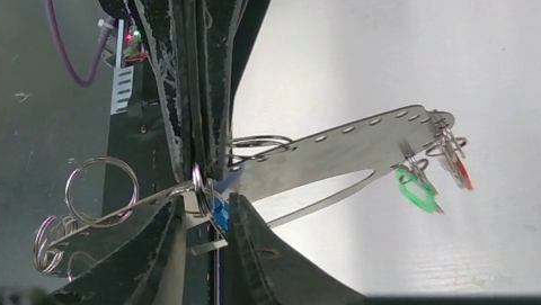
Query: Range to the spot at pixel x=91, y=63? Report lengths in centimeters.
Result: About 57.3 cm.
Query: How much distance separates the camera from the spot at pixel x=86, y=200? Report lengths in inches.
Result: About 20.3 in.
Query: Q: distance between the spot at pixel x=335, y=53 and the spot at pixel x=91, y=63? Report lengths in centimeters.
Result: About 30.0 cm.
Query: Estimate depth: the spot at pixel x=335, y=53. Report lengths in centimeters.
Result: About 46.3 cm.
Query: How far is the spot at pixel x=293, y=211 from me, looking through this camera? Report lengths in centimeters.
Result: About 43.2 cm.
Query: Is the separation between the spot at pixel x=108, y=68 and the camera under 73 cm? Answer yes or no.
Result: Yes.
